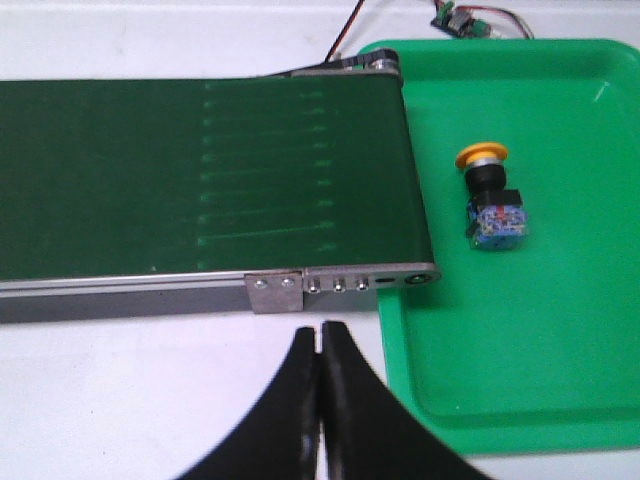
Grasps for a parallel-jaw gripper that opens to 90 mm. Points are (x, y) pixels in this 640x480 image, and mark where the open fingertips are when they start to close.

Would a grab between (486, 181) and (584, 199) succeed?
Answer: No

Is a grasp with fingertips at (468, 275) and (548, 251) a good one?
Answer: No

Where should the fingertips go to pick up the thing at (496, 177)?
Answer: [[437, 192], [535, 208]]

